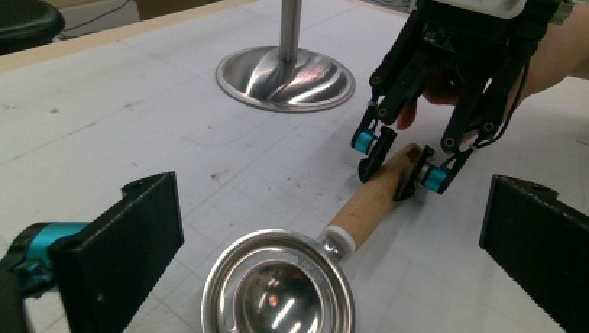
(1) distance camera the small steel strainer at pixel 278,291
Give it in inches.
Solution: Its depth is about 6.3 inches.
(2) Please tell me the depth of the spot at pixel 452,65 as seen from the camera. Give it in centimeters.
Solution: I'd estimate 19.5 centimeters.
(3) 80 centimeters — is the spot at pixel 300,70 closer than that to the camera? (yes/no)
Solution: Yes.
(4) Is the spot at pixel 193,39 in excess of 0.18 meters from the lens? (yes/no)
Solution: Yes.
